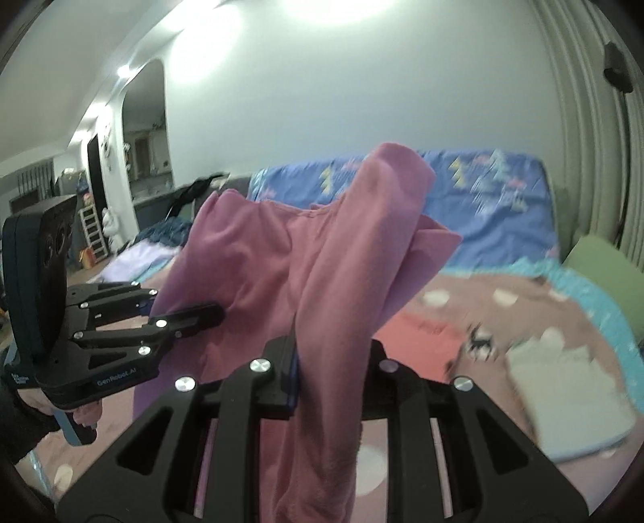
[request] What's the camera's distance to the blue patterned quilt at <483, 200>? Give it in centimeters. No need to be exact. Leave out the unit.
[reply] 84
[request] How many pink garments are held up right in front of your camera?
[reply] There is one pink garment held up.
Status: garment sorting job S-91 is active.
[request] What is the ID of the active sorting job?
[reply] S-91
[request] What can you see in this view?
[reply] Pink garment, black grippers, bed, folded clothes, curtain, mirror
[request] Can you tell how far point <164, 238> is from the camera? Give it in centimeters. No need to be exact. Leave out the unit.
[reply] 113
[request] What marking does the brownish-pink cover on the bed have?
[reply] It has pale, roundish dots scattered over it.
